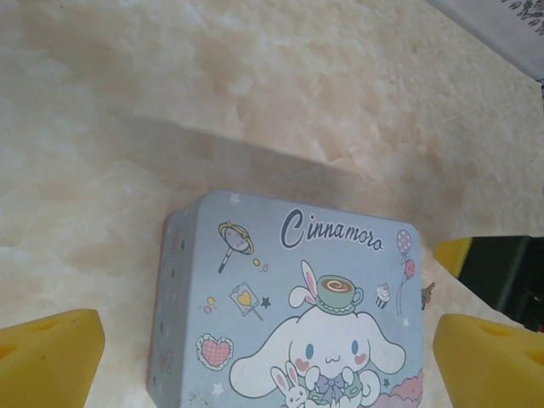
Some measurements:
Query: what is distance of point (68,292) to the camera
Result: approximately 0.194 m
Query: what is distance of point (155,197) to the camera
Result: approximately 0.227 m
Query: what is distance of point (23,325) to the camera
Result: approximately 0.079 m
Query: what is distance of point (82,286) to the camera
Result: approximately 0.198 m
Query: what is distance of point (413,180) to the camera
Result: approximately 0.376 m
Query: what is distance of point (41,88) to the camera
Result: approximately 0.201 m
